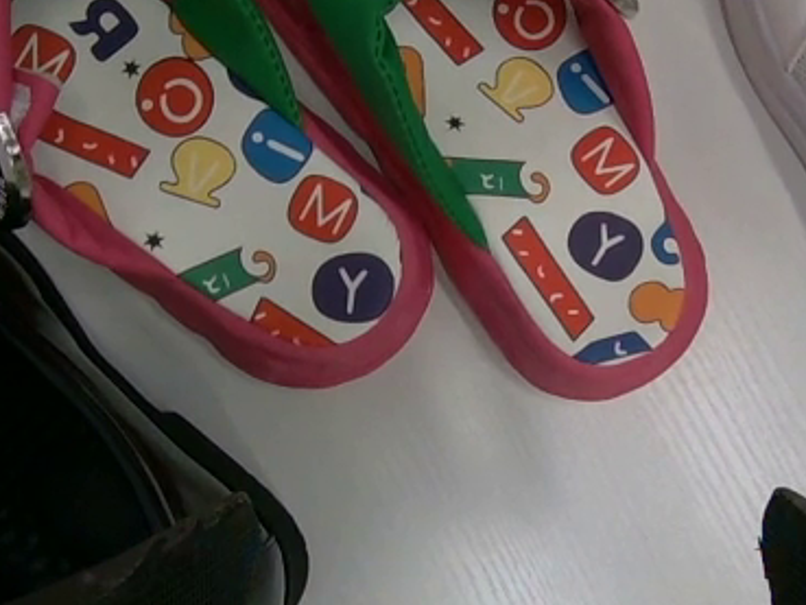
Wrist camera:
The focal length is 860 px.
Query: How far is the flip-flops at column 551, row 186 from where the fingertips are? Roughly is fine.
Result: About 7 inches.
